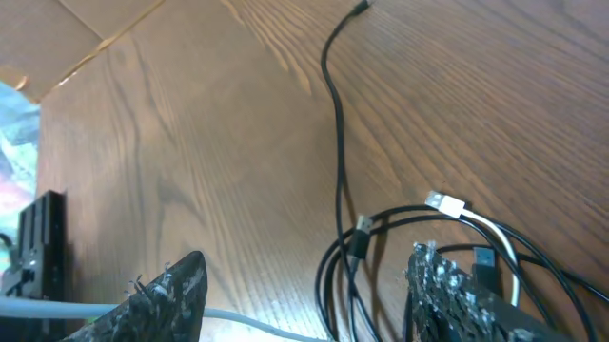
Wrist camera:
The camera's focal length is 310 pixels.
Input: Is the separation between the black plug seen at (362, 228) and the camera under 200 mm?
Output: nope
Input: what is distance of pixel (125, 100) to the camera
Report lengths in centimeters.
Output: 54.0 cm
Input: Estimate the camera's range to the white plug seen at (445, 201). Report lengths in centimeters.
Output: 24.7 cm
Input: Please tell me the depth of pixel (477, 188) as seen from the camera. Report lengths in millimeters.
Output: 245 mm
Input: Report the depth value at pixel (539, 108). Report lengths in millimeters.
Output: 253 mm
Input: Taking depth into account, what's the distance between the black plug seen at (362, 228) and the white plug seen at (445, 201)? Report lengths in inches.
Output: 2.8 in
